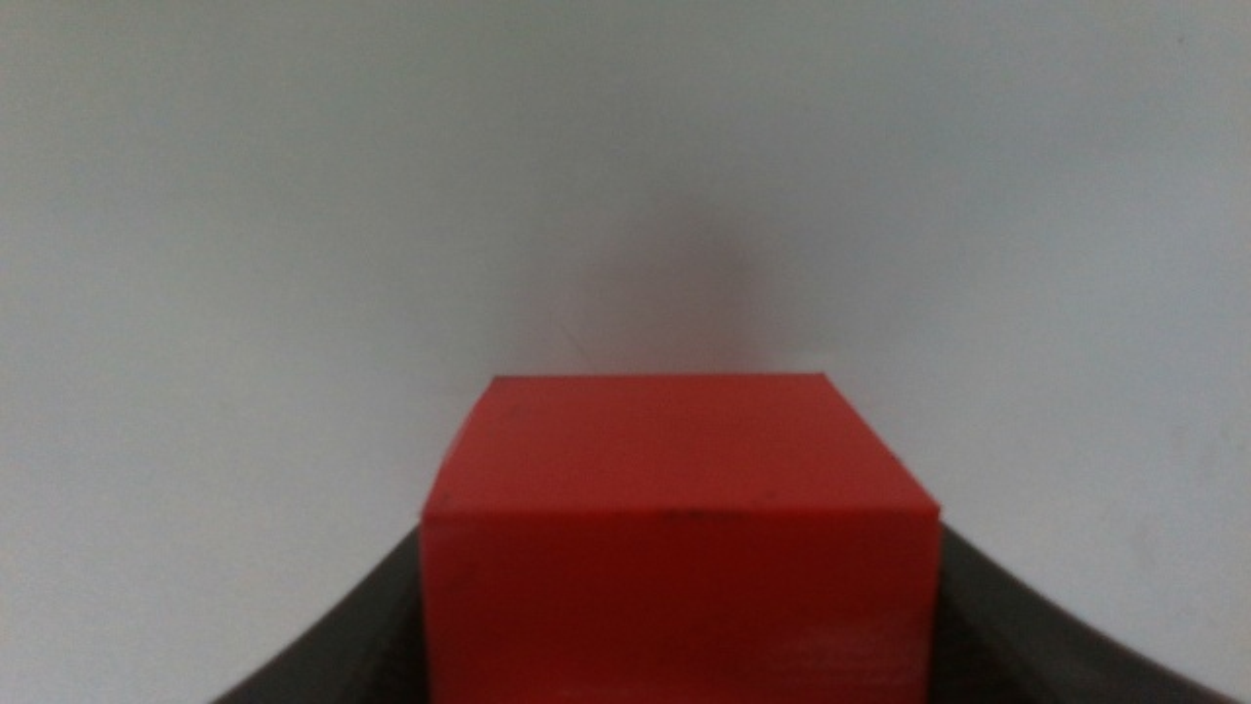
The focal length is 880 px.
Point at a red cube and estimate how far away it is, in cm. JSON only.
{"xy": [679, 521], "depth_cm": 8.7}
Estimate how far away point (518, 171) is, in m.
0.14
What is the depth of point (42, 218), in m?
0.14
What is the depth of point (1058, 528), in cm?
15.0
